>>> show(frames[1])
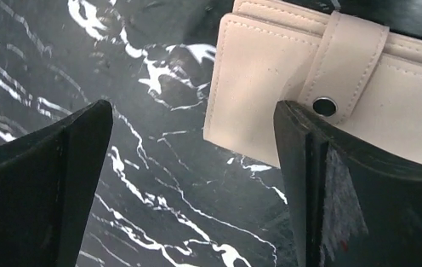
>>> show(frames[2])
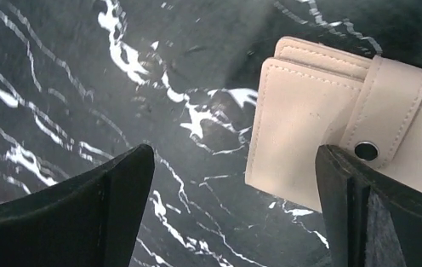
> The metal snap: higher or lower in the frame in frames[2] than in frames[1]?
lower
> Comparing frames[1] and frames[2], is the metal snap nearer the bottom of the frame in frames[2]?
yes
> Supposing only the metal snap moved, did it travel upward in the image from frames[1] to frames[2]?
no
